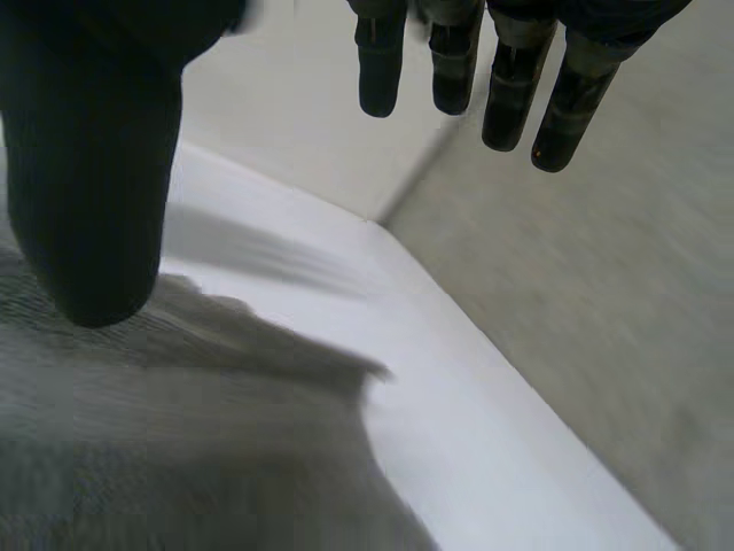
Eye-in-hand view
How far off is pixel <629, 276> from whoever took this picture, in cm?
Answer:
~59.9 cm
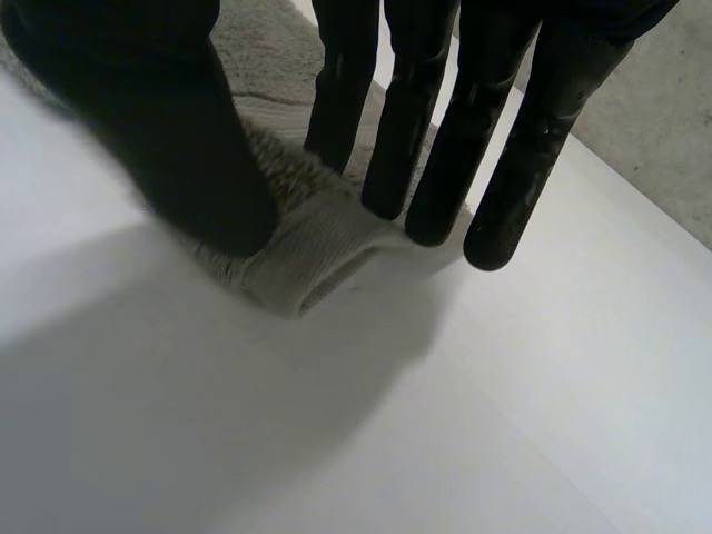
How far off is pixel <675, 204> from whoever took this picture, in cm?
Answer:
~55.6 cm
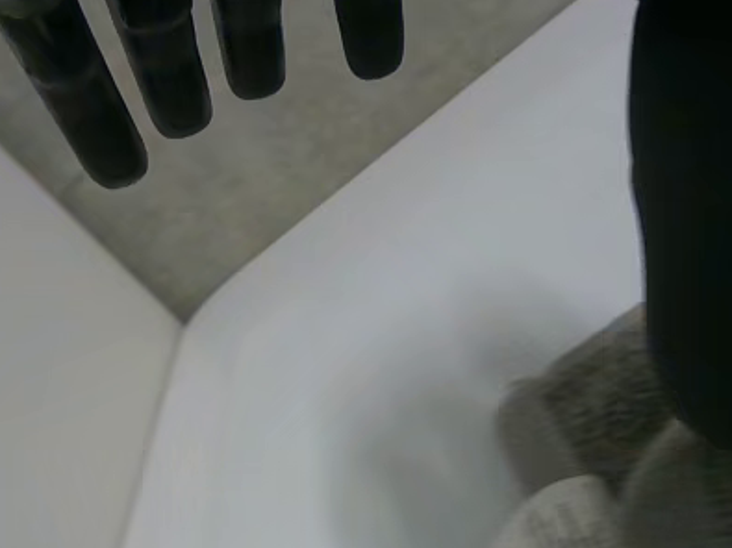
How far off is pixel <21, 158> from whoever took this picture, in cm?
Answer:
~56.1 cm
